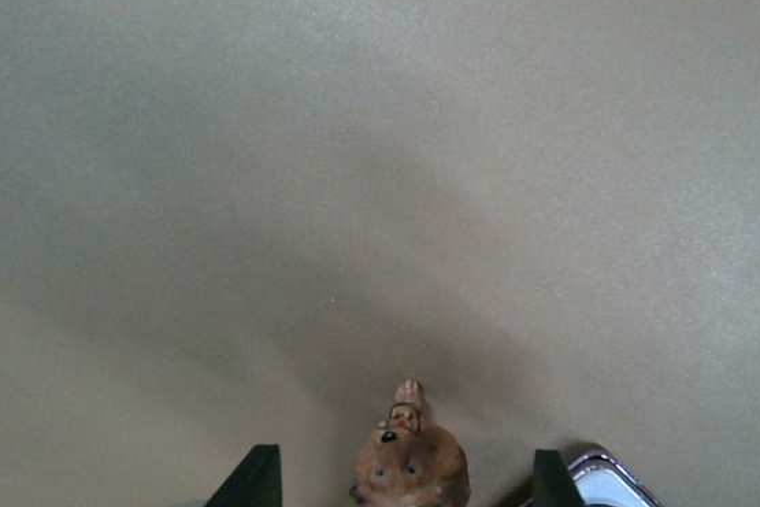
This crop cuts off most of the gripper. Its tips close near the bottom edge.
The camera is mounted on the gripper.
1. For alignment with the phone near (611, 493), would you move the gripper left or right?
right
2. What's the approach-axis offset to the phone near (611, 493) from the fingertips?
about 0.5 inches
